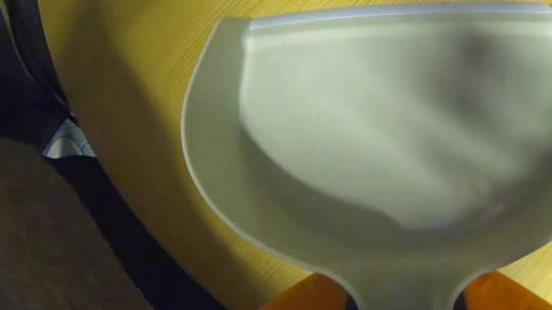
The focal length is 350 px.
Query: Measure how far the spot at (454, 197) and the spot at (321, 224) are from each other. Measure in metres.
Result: 0.067
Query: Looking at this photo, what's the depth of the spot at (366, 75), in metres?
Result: 0.178
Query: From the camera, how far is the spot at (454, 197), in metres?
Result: 0.148
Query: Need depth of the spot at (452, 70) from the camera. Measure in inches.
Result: 6.2
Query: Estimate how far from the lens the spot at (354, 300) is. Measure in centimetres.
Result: 10.7
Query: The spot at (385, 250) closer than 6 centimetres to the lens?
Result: No
